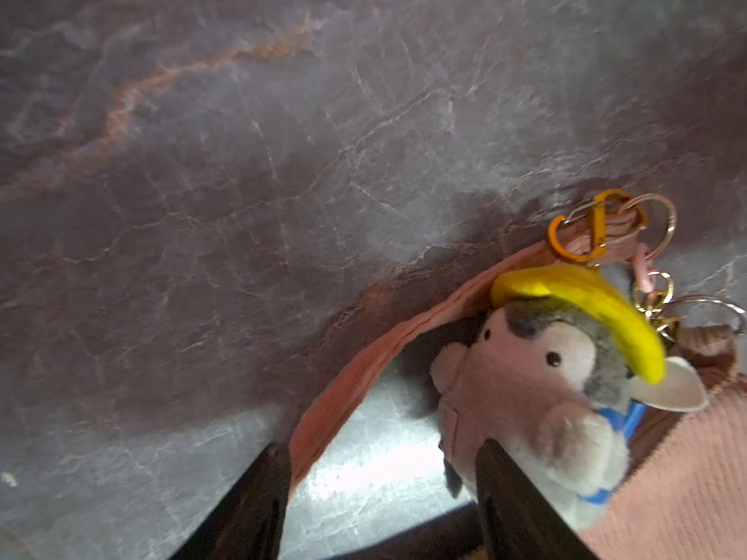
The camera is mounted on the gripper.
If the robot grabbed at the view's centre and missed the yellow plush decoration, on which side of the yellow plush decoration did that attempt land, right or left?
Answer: left
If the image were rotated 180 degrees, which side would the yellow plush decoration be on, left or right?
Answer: left
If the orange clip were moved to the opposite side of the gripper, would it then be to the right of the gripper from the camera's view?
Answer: no
